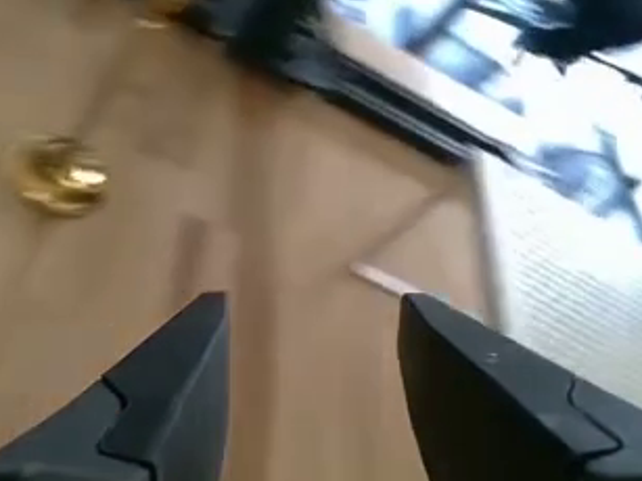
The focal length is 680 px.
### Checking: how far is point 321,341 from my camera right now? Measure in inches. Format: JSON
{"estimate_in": 20.5}

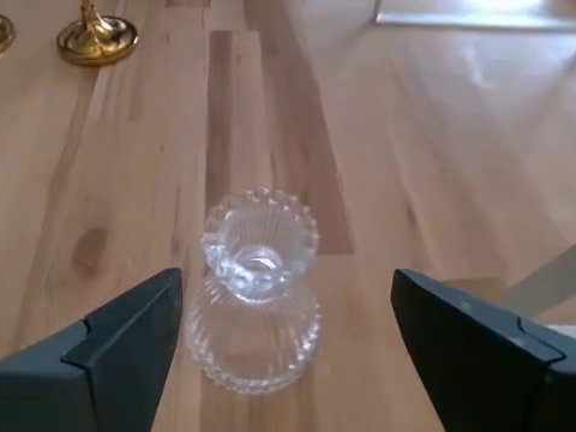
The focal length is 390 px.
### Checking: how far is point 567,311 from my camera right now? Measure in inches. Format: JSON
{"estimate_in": 9.0}

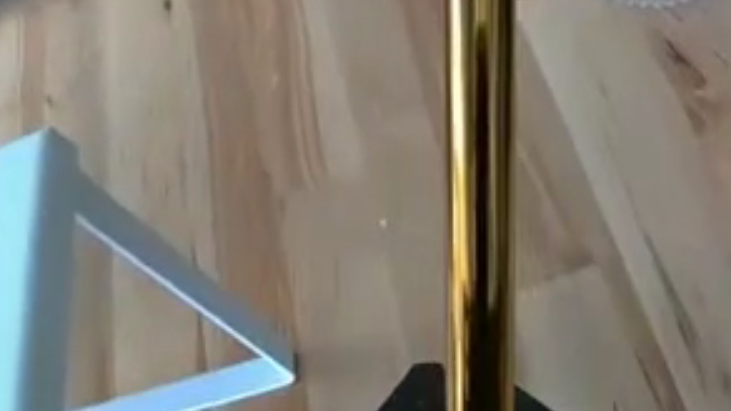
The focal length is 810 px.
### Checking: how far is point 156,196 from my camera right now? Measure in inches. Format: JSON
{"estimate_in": 16.7}

